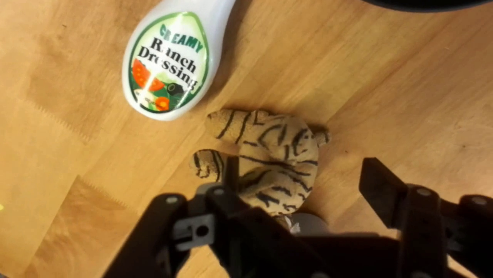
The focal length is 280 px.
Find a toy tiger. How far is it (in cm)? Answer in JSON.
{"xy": [279, 150], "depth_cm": 19.1}
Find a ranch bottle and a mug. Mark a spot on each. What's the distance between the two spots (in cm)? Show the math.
Ranch bottle: at (169, 63), depth ≈ 18.7 cm
Mug: at (310, 224), depth ≈ 25.8 cm
Offset across the image ≈ 16.7 cm
Depth offset = 25.8 − 18.7 = 7.1 cm
Straight-line distance = √(offset across the image² + depth offset²) = √(16.7² + 7.1²) = 18.1 cm
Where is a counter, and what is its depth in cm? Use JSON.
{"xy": [404, 108], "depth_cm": 22.5}
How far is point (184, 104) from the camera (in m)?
0.203
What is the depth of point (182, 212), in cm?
10.8
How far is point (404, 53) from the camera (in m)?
0.207
